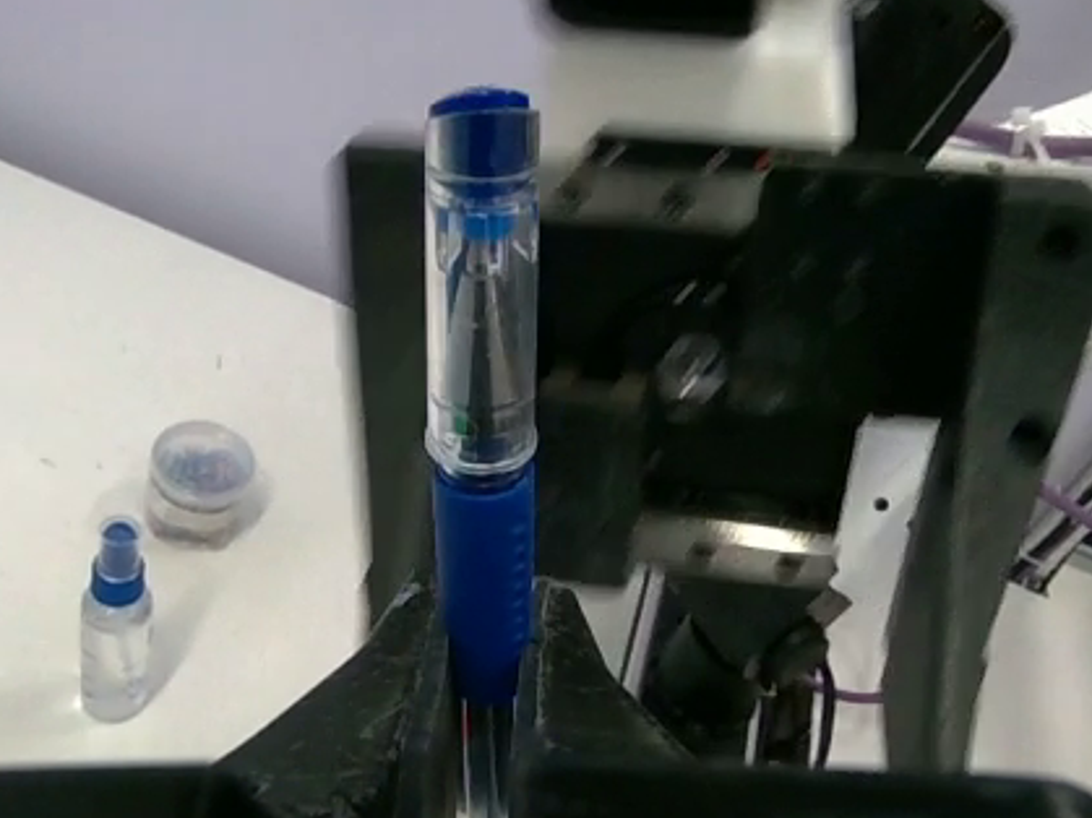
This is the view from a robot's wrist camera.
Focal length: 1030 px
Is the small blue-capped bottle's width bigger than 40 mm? Nope
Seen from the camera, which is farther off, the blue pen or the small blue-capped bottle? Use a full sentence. Ranking the blue pen and the small blue-capped bottle by depth, the farther comes out as the small blue-capped bottle.
